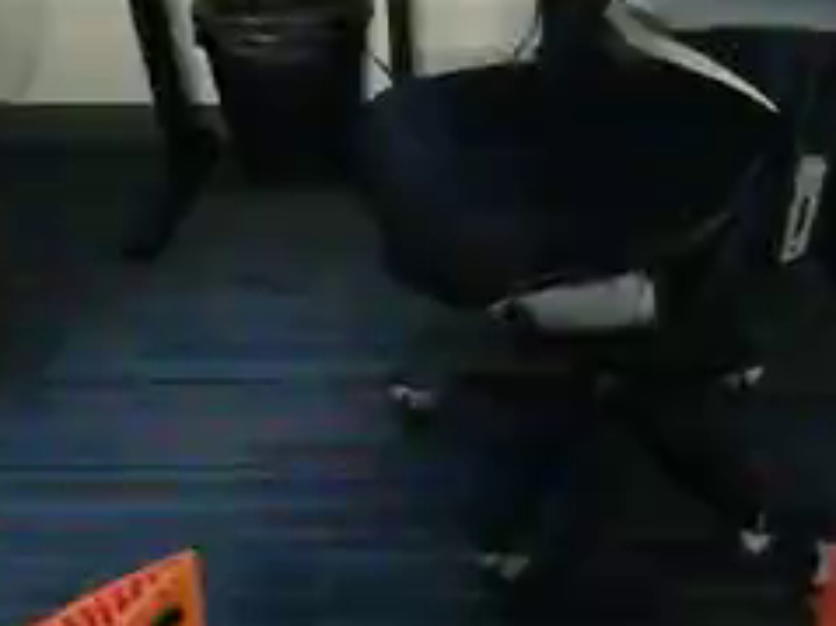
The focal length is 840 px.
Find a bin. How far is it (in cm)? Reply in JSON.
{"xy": [285, 36], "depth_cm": 178.6}
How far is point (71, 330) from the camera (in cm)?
157.2
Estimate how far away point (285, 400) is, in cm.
144.0
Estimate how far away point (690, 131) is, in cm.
101.0
